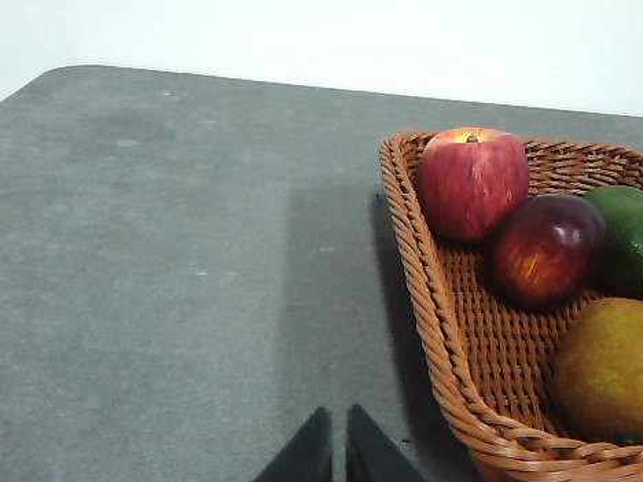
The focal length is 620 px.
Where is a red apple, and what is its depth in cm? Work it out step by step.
Pixel: (471, 177)
Edges: (472, 128), (472, 242)
Size in pixels = 242 - 128 = 114 px
Real size ~ 7.1 cm
Distance from the camera = focal length * real size / size in pixels = 620 * 7.1 / 114 = 38.6 cm
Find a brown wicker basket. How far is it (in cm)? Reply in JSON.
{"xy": [487, 349], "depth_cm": 32.0}
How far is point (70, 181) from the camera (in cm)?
45.4
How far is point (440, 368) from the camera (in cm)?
22.7
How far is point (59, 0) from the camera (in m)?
0.649
